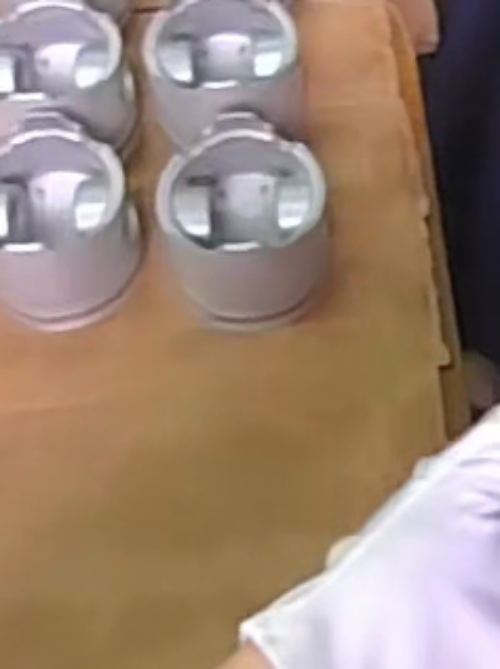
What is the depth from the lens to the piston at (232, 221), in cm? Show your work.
Edge pixels: (243, 118), (243, 327)
Real size parallel to the image plane ≈ 12.1 cm
Size in the image = 327 − 118 = 209 px
Focal length ≈ 1190 px
Depth = focal length × real size / size in the image = 1190 × 12.1 / 209 = 68.9 cm
